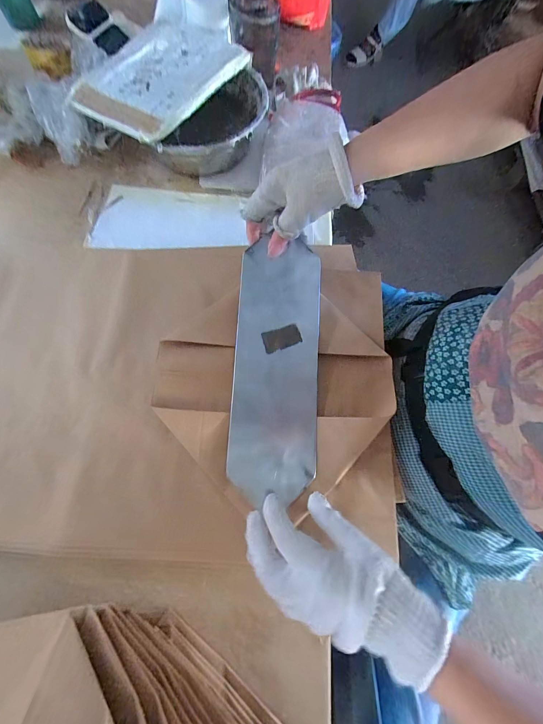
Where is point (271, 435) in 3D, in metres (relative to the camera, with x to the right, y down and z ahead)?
(0.001, 0.084, 0.325)

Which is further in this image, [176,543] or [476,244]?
[476,244]

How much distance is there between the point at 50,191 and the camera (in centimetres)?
47.4

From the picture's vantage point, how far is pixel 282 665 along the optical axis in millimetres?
287

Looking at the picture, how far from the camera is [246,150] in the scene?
45.3cm

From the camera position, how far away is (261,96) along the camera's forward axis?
46.6cm

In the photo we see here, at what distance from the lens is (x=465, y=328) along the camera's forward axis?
1.007 feet

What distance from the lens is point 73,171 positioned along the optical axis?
481 mm

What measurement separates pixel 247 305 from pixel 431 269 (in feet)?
1.192

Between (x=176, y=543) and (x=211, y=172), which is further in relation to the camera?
(x=211, y=172)

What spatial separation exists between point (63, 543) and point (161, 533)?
0.314 feet

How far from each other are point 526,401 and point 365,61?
257.2cm

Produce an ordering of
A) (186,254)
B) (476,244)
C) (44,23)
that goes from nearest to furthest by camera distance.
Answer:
(186,254), (476,244), (44,23)

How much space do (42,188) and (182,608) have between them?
2.079ft

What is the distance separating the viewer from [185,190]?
1.617ft

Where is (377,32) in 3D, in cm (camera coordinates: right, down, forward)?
(61.7, -192.1, 168.1)

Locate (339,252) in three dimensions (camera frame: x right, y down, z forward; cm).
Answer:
(10.4, -16.6, 43.7)

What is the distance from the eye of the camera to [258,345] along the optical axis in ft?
1.120

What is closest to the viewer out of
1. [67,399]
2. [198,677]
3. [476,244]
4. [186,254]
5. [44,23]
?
[198,677]

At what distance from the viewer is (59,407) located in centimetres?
33.6

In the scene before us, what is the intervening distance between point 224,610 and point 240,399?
0.722ft

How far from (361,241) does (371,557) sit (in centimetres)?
44.1

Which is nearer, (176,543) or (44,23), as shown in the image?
(176,543)
